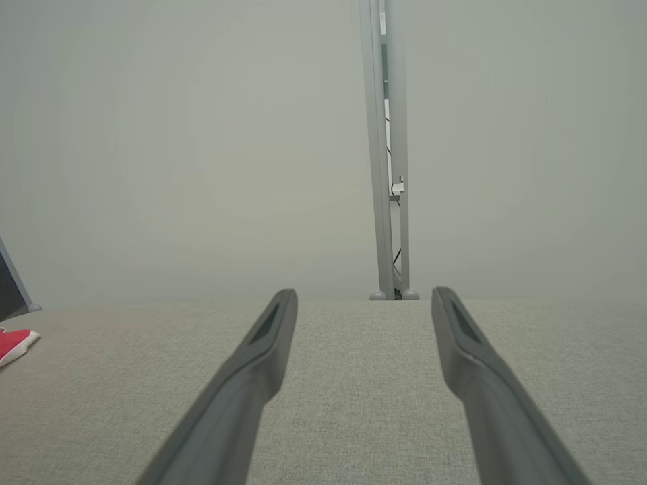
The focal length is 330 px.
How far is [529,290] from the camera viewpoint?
67.6cm

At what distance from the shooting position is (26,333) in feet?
1.535

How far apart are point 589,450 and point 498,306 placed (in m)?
0.230

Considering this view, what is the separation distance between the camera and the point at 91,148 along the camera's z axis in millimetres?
789

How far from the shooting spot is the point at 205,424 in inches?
2.51

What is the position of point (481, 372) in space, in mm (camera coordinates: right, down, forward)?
(36, 29, 70)

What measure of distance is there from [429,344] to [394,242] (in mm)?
406

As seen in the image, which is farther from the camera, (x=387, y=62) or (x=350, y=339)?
(x=387, y=62)

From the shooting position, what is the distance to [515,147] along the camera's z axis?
604 millimetres

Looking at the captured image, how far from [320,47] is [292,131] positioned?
6.15 inches

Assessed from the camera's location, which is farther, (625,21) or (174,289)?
(174,289)

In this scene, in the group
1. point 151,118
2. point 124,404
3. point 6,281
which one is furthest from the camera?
point 6,281

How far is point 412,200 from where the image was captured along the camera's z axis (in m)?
0.685

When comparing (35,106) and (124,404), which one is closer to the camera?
(124,404)

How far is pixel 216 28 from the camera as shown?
66.4 centimetres

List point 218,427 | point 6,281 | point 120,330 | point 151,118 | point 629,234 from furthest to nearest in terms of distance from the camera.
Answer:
point 6,281
point 151,118
point 629,234
point 120,330
point 218,427

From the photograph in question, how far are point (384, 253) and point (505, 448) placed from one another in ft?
2.248

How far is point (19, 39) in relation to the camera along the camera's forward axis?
74.5cm

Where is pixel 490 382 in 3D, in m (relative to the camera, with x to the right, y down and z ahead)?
(0.036, 0.030, 0.067)

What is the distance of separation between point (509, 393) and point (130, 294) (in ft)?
3.241

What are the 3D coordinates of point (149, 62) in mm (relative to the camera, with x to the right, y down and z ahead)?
(-337, -350, 708)

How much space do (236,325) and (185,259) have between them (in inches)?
17.61

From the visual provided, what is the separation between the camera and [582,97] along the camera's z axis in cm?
55.0
